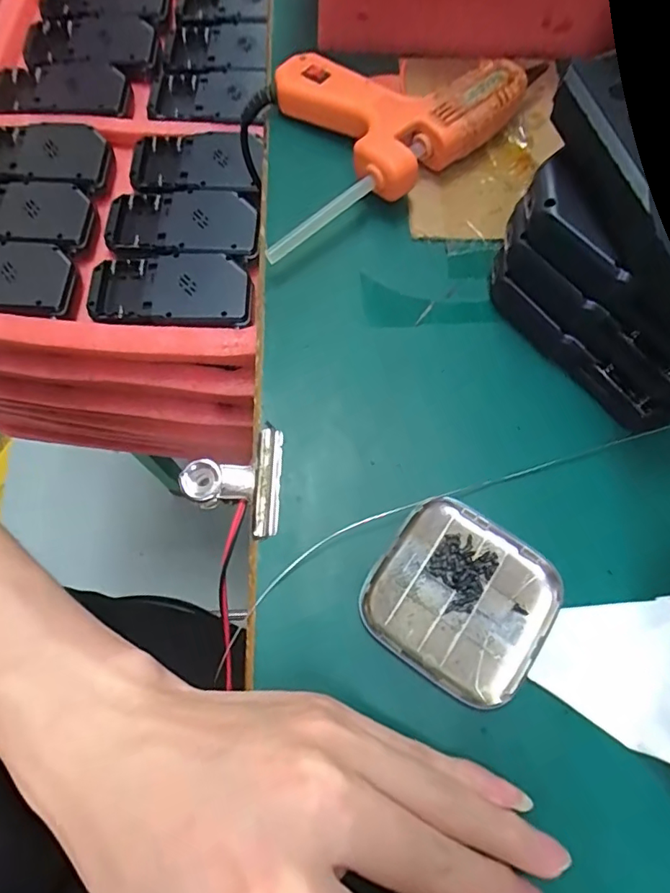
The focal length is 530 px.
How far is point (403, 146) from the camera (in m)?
0.282
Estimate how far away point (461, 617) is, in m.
0.214
